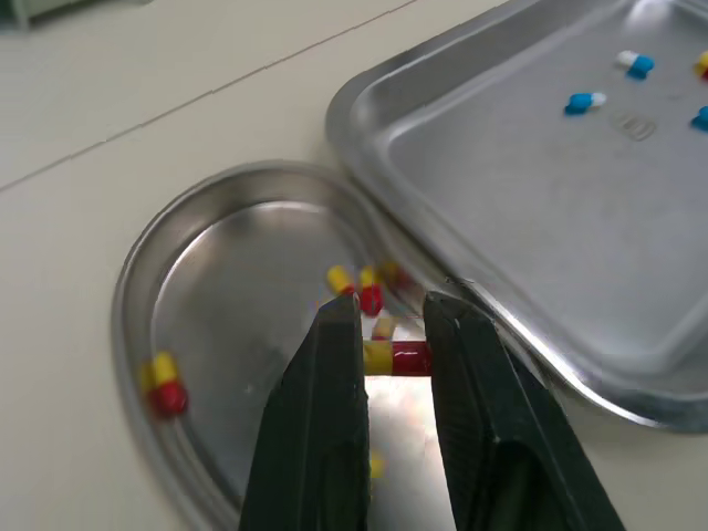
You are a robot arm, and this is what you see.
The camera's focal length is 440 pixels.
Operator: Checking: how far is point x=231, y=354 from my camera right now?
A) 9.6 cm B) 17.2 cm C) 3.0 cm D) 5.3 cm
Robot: B
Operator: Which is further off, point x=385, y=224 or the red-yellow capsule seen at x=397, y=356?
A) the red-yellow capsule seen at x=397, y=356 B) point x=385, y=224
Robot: B
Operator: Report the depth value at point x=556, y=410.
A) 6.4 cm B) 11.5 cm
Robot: A
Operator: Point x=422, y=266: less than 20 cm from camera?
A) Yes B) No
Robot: A
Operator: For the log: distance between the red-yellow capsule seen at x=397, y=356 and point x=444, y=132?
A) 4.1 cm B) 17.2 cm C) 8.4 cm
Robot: B
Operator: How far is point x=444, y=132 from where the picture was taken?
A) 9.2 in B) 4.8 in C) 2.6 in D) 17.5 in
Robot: A
